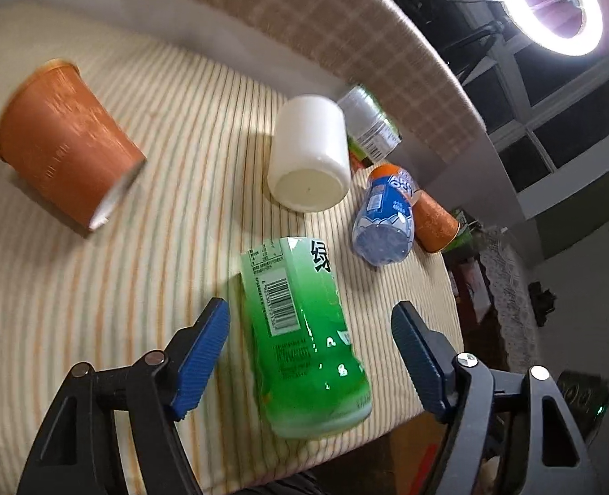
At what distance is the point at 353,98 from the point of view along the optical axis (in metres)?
0.30

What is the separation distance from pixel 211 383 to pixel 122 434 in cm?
6.9

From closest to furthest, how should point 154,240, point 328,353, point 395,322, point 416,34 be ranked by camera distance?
point 395,322 < point 328,353 < point 154,240 < point 416,34

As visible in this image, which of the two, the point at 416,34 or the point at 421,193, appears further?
the point at 421,193

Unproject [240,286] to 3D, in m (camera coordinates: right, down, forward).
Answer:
(-0.046, 0.029, 0.195)

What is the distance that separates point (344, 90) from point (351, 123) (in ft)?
0.30

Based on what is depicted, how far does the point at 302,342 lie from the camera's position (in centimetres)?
14.4

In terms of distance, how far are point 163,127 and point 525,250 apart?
5.798ft

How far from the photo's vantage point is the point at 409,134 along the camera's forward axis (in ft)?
1.53

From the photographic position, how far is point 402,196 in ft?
0.97

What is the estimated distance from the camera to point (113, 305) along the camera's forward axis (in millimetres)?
131

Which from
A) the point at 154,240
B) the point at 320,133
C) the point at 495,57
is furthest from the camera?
the point at 495,57

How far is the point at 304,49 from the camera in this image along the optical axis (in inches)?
11.46

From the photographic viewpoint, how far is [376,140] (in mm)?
328

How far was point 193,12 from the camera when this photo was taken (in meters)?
0.22

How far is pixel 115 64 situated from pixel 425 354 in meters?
0.32

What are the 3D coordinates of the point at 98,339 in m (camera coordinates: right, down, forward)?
(-0.115, 0.053, 0.117)

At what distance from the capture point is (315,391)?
131mm

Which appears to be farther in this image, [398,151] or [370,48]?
[398,151]

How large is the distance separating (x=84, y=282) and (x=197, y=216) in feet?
0.32

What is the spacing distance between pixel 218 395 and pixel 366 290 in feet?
0.62

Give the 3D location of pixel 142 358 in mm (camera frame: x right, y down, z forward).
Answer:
(-51, 36, 72)

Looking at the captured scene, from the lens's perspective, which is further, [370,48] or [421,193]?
[421,193]
